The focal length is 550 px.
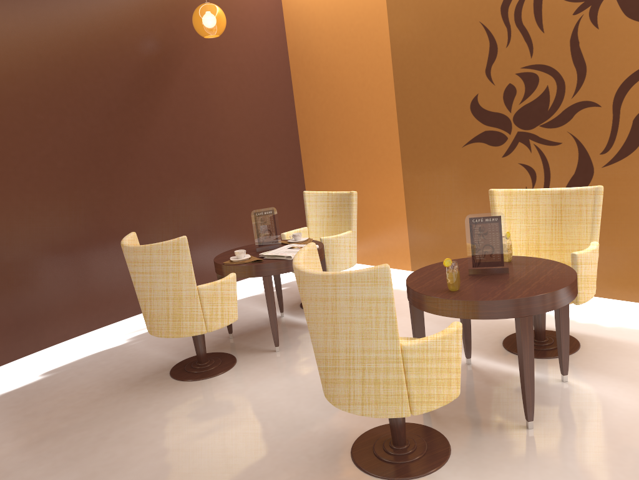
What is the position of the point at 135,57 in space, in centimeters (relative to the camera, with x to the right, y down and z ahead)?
(-167, -166, 504)

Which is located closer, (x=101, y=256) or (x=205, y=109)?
(x=101, y=256)

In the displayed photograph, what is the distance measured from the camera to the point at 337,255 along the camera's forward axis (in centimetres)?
476

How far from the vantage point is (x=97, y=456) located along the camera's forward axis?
9.69ft

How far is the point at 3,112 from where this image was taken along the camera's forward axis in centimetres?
423

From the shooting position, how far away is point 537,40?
159 inches

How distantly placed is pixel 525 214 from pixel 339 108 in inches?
102

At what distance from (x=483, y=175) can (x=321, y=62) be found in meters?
2.24

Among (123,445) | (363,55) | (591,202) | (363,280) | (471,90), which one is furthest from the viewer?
(363,55)

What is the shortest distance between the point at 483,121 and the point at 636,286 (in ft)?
5.56

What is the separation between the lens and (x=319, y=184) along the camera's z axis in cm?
628

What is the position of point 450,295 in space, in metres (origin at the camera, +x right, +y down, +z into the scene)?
(0.64, 0.27, 2.73)

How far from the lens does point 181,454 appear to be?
9.41 feet

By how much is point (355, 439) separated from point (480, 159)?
2.74 m

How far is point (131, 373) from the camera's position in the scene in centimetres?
403

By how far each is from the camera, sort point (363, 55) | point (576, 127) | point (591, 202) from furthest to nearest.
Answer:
point (363, 55)
point (576, 127)
point (591, 202)

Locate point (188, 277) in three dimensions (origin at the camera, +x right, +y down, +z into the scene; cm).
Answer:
(-83, 24, 350)

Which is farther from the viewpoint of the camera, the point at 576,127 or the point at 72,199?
the point at 72,199

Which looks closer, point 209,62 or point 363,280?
point 363,280

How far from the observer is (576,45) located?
385 centimetres

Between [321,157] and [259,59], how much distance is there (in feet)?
4.06

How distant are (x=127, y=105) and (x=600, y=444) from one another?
14.6 feet

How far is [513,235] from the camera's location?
385 cm
